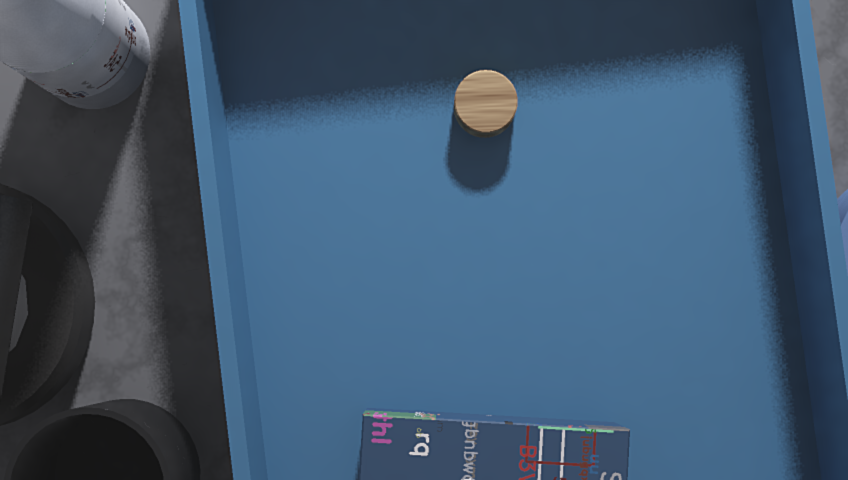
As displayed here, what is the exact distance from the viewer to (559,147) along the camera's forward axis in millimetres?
807

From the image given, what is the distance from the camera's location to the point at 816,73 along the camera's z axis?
737 millimetres

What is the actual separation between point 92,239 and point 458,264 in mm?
192

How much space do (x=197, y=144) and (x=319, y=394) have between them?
15.1 centimetres

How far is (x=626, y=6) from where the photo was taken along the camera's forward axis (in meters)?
0.812

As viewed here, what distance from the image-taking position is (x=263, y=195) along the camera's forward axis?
0.806 m

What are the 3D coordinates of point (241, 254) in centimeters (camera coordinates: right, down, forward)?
(-9.5, 0.8, 80.3)

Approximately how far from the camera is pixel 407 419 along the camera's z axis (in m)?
0.737

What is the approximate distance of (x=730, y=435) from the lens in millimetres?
799

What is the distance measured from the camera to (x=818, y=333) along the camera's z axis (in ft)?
2.516

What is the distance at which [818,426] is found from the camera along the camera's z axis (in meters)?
0.790

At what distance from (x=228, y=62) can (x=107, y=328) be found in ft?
0.501

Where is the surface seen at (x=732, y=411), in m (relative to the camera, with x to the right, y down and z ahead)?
(0.160, 0.089, 0.799)

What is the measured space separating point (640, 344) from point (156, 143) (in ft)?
0.899

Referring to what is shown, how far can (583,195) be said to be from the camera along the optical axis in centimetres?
80.6

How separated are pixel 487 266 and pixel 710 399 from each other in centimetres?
13.4

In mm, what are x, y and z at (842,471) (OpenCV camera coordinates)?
(204, 113, 753)

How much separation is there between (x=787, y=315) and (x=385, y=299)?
0.209 m
